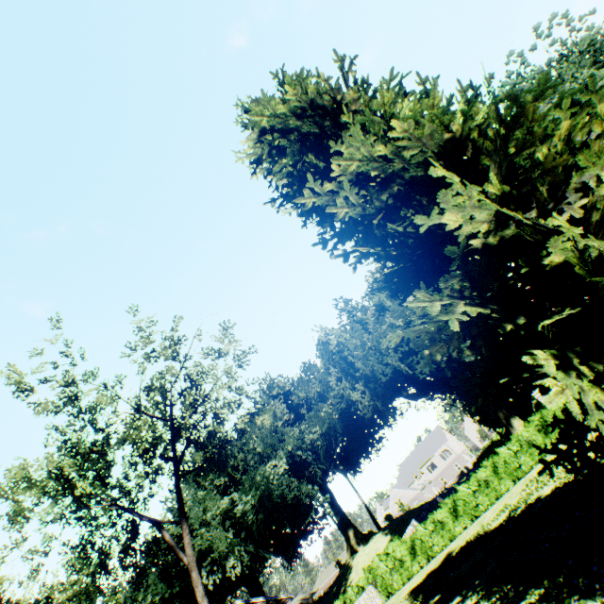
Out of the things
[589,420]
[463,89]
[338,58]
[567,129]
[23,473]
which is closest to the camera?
[589,420]

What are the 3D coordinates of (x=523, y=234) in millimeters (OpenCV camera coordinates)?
(5233, -1595, 7141)

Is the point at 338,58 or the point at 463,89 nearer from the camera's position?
the point at 463,89

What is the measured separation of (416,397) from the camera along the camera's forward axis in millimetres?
37969

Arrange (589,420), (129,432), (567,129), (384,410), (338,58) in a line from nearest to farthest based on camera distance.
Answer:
(589,420) → (567,129) → (338,58) → (129,432) → (384,410)

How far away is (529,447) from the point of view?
19984mm

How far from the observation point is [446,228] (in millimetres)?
6734

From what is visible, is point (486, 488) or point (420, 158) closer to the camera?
point (420, 158)

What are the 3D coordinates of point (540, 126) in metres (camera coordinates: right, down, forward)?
(4.89, -3.59, 6.20)

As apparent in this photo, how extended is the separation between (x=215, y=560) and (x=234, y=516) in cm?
568

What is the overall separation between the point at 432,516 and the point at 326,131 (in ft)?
86.3

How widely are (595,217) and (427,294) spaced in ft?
10.2

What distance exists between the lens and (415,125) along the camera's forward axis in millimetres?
8141

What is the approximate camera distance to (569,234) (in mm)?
5016

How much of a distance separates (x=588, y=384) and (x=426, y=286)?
1771cm

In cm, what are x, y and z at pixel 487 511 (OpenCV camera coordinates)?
(1247, 1406, 2031)

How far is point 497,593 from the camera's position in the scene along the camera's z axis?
29.0ft

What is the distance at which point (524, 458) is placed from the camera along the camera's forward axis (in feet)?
65.8

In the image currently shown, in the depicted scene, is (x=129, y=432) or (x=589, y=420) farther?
(x=129, y=432)

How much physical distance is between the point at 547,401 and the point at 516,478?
22150mm

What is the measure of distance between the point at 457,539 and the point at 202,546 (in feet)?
87.0

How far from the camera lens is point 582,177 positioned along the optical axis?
6.15 m

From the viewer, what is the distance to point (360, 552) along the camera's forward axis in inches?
1719
